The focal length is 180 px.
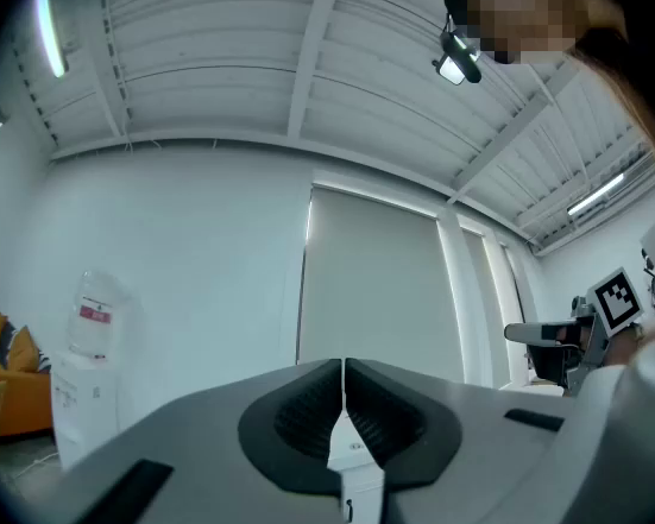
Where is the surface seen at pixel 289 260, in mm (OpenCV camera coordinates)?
(-260, -9, 1220)

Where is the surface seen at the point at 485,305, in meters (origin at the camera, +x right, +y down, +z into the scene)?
(2.042, 0.551, 1.781)

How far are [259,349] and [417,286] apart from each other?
1479mm

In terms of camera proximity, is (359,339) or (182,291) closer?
(182,291)

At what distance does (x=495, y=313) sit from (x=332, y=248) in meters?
2.357

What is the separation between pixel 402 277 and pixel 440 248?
820 mm

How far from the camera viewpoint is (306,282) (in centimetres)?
136.3

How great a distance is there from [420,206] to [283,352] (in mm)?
2159

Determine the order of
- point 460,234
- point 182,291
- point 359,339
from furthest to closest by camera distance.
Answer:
point 460,234
point 359,339
point 182,291

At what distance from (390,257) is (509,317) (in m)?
2.068

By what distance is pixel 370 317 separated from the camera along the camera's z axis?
1.364 meters

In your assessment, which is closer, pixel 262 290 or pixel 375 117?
pixel 262 290

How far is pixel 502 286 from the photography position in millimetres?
1916

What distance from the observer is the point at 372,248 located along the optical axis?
1668mm

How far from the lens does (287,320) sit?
1.051 m

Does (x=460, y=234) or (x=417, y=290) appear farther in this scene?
(x=460, y=234)

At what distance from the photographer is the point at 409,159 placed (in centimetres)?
182.8

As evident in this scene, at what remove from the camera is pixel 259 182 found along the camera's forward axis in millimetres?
1466

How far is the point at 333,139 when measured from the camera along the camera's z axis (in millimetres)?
1693

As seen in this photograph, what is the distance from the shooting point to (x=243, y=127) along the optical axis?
1424 millimetres

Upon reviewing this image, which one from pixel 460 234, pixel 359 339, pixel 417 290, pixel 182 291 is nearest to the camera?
pixel 182 291

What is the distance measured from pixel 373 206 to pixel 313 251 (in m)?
0.944

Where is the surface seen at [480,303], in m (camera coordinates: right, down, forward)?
(1.681, 0.443, 1.539)
